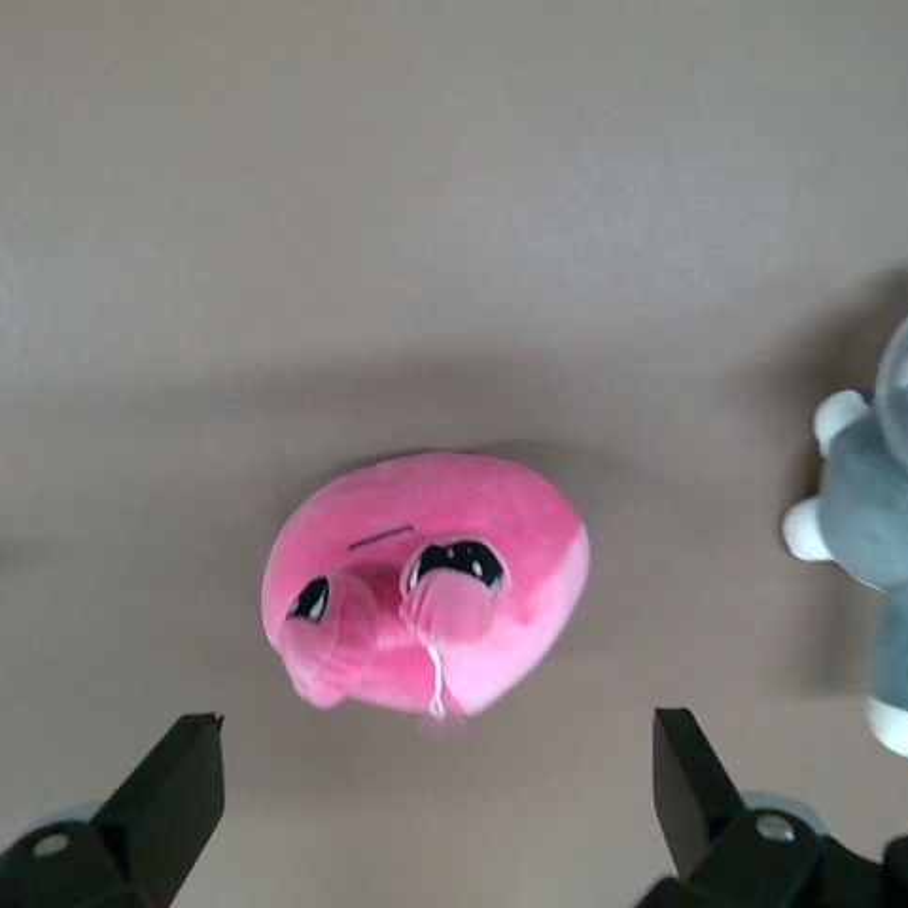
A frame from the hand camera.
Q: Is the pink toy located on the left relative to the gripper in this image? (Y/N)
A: Y
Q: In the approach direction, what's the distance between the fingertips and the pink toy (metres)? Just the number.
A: 0.148
